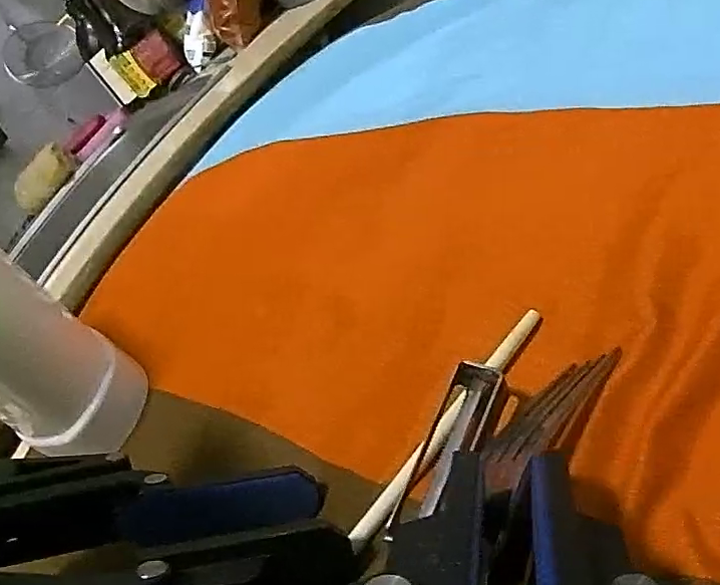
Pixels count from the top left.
Range to the point at x=156, y=156 in centimeters? About 59.0 cm
Range to the point at x=498, y=286 in centimeters? About 18.1 cm
Range to the white cup @ x=32, y=359 in centimeters? About 24.5 cm
Range to the point at x=53, y=201 in centimeters? About 87.0 cm
Range to the point at x=34, y=265 in centimeters? About 78.7 cm
Range to the point at x=198, y=566 in centimeters? About 12.8 cm
Could you figure out which of the point at x=390, y=408 and the point at x=532, y=55 is farther away? The point at x=532, y=55
What's the length of the vector from the white cup @ x=32, y=359 to the point at x=53, y=201 in centimeters? About 73.0 cm
